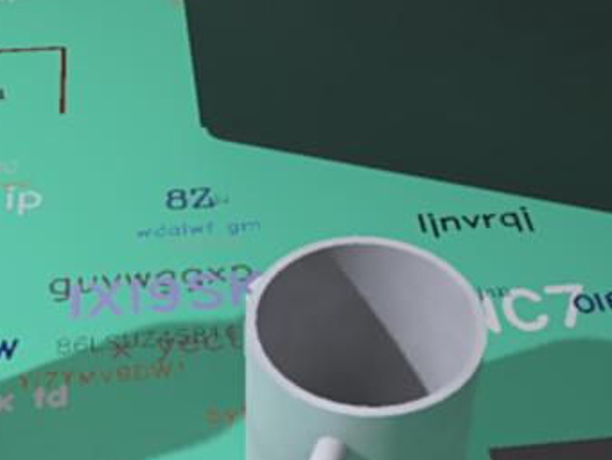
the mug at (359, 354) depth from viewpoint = 44.8 cm
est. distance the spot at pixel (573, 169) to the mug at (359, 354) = 15.0 cm
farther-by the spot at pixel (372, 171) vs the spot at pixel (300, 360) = 13.3 cm
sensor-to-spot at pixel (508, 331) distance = 50.4 cm
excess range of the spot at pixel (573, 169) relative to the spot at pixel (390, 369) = 9.0 cm
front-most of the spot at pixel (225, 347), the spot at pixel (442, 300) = The spot at pixel (442, 300)
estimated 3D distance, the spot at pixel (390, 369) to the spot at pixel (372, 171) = 14.7 cm
